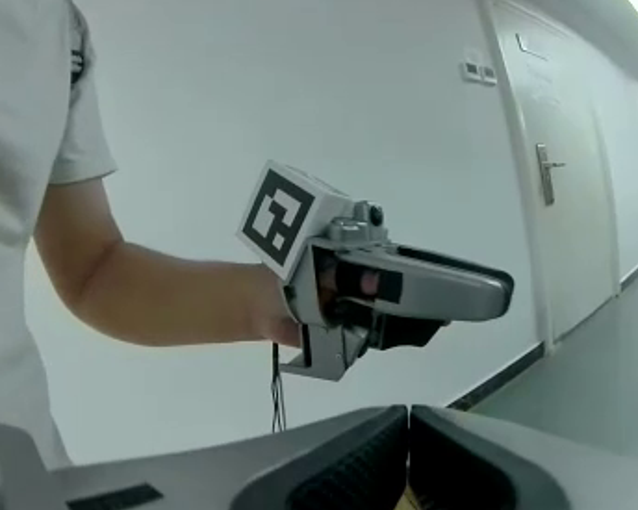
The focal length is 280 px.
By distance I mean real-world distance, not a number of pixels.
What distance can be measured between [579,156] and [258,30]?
1918mm

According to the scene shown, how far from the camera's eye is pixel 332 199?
18.9 cm

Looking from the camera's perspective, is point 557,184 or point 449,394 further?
point 557,184

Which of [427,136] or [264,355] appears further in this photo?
[427,136]

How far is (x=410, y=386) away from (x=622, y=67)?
3.920 m

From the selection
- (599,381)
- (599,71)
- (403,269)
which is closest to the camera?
(403,269)

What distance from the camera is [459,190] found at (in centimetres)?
101.4

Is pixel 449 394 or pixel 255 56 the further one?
pixel 449 394

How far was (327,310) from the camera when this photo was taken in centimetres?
19.2

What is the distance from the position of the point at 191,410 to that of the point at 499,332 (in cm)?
125.5

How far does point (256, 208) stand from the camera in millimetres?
207

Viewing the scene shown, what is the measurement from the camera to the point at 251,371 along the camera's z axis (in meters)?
0.851

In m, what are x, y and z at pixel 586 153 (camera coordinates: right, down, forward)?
(1.748, -0.757, 1.258)

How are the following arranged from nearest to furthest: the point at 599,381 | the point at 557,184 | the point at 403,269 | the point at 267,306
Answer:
1. the point at 403,269
2. the point at 267,306
3. the point at 599,381
4. the point at 557,184

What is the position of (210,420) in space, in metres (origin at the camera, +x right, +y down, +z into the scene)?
(-0.365, 0.499, 0.820)

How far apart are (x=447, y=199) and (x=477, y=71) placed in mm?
702

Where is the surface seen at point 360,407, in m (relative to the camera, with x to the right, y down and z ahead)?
(0.123, 0.541, 0.914)

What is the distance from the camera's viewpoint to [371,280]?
0.573ft

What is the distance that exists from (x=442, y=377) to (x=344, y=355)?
101.2 cm

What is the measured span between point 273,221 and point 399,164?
88.2 cm

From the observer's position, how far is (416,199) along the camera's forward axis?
3.190 feet

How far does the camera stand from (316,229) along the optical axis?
186mm

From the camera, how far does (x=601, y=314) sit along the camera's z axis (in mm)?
1223
